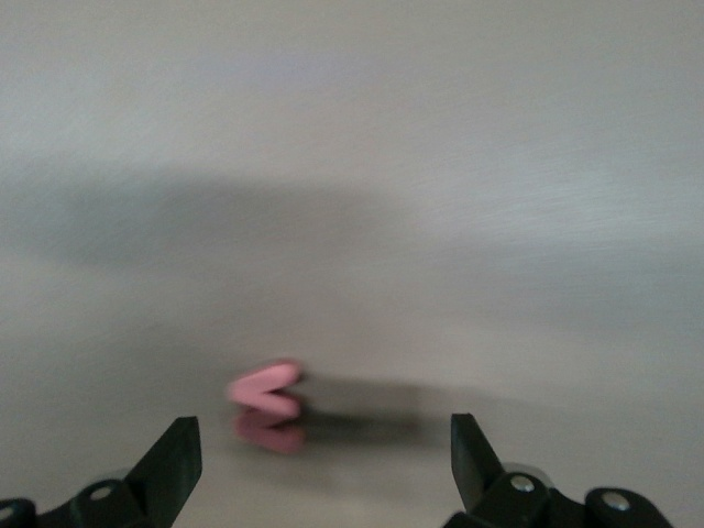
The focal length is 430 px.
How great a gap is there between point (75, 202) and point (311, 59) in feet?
0.340

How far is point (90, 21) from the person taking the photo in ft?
0.499

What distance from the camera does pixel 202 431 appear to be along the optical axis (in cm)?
16.9

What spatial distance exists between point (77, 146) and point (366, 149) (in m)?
0.108

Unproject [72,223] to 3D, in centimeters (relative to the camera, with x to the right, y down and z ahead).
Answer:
(-10.8, -1.6, 16.1)

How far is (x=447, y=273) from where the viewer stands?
15.9cm

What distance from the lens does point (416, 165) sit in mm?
155

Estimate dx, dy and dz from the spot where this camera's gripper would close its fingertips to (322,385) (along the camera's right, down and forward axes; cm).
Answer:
(-0.1, -1.3, 0.2)

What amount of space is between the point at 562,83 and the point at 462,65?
36 millimetres

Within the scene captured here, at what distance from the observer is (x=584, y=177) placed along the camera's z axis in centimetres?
15.4

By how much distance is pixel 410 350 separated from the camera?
163mm

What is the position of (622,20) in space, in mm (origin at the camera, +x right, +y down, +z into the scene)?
(93, -86, 147)

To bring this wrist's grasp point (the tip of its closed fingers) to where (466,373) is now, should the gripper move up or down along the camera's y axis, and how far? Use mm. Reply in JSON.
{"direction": "up", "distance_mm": 18}

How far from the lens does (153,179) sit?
0.519 feet

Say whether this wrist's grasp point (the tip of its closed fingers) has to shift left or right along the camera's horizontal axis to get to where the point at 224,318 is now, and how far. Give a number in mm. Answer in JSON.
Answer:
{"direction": "left", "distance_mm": 39}

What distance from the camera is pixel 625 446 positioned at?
16.5 centimetres

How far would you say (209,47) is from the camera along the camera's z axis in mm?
152

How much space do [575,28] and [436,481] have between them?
177 millimetres

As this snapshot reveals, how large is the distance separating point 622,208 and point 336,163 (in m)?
0.106

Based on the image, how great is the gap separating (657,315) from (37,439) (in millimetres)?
248

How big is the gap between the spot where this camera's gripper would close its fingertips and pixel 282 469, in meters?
0.029

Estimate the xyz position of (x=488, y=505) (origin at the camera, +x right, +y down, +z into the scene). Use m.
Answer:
(0.030, 0.054, 0.095)
